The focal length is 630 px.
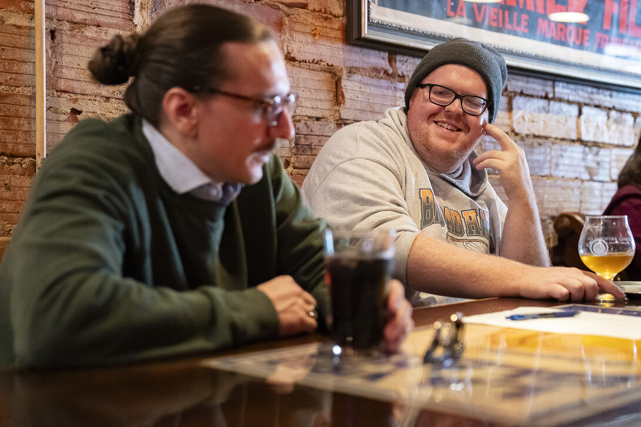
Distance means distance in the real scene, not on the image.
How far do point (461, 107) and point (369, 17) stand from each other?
56cm

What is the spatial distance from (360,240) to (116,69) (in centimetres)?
61

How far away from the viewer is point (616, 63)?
10.6 feet

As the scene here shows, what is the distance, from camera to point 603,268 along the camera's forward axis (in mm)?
1509

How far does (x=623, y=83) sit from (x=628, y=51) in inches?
6.6

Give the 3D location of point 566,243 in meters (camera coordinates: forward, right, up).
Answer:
(2.93, 1.14, -0.14)

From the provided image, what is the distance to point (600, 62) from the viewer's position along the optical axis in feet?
10.3

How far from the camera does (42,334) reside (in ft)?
2.53

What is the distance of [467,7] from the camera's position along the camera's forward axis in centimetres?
263

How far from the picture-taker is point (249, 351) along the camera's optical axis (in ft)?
2.78

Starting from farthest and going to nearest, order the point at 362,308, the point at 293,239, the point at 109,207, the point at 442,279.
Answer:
the point at 442,279, the point at 293,239, the point at 109,207, the point at 362,308

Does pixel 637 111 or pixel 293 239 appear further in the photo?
pixel 637 111

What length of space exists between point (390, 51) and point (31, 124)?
1.33 meters

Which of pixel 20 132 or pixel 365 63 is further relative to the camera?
pixel 365 63

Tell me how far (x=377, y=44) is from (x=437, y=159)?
61 cm

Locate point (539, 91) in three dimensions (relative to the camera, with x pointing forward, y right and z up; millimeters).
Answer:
(2969, 1027, 574)

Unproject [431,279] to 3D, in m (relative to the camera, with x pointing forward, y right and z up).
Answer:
(1.62, 0.28, -0.17)

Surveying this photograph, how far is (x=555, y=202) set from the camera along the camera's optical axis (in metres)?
3.08

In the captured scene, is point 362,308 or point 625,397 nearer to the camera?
point 625,397

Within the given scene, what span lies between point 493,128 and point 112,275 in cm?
157

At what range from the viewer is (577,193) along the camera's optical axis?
3193mm

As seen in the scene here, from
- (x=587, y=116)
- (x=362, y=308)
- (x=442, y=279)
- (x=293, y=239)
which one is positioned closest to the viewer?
(x=362, y=308)

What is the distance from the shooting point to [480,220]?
2.05 metres
